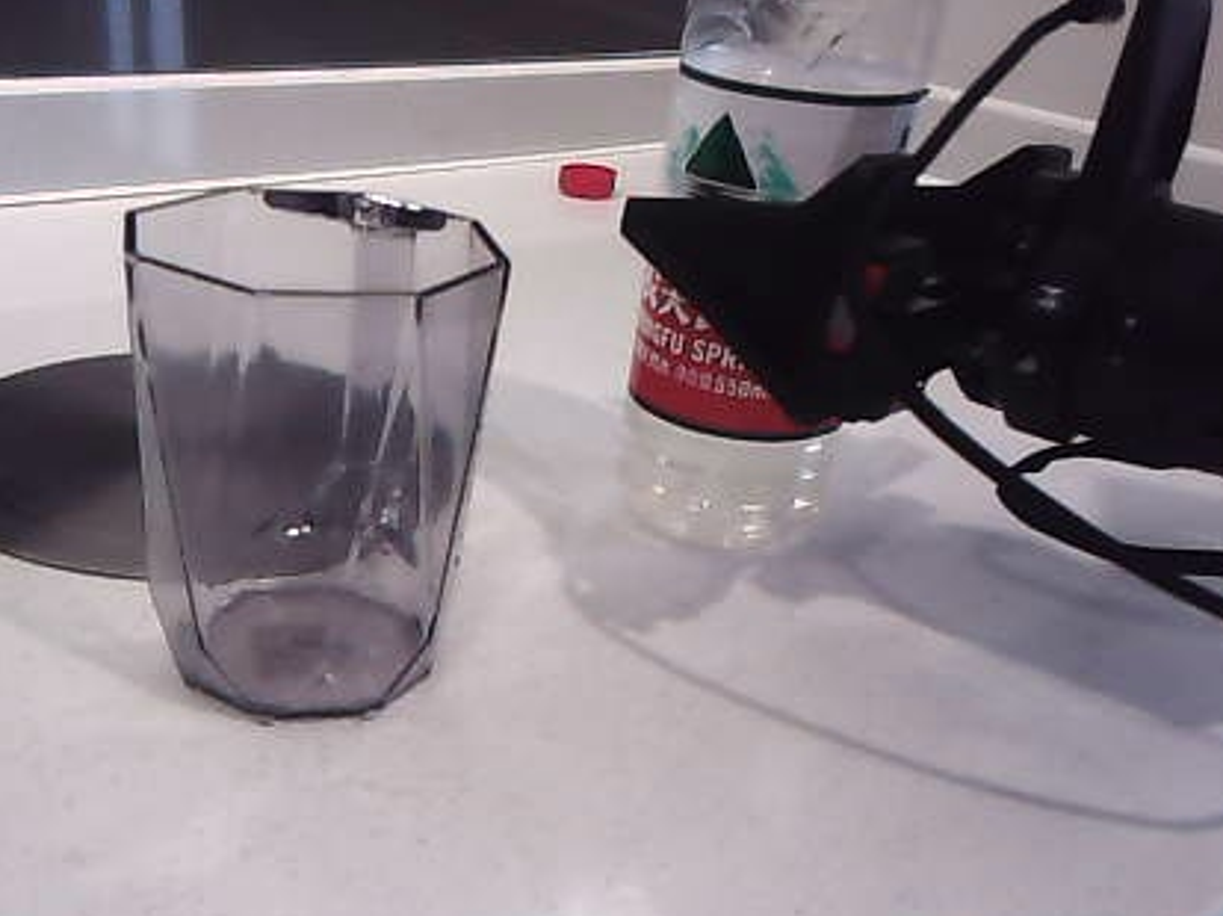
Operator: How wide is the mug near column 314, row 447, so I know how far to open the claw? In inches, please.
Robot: approx. 2.8 in
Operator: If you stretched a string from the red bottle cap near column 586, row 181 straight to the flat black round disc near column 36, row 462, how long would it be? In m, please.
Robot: approx. 0.447 m
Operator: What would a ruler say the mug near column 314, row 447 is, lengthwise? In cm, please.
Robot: approx. 12.4 cm
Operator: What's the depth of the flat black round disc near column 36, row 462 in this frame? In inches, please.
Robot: approx. 16.0 in
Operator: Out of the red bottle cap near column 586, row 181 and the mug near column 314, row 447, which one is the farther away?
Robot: the red bottle cap
